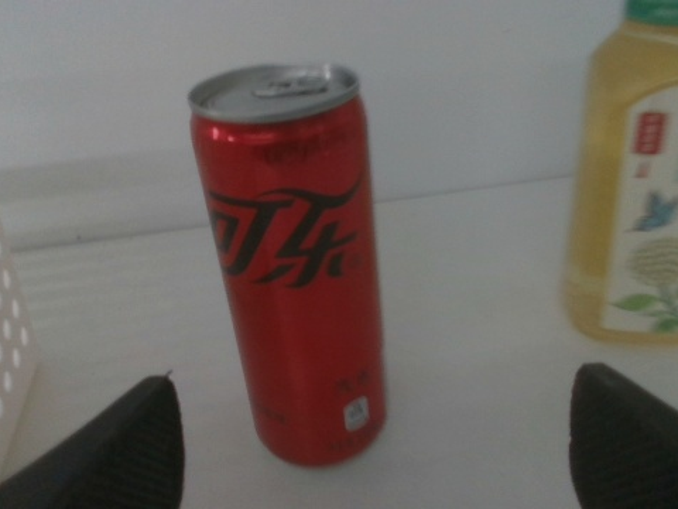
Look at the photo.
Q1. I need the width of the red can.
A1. About 5.1 centimeters.

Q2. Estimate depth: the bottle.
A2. I'd estimate 24.2 centimeters.

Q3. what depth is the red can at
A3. I'd say 17.0 centimeters.

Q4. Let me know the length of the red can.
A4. Best guess, 15.0 centimeters.

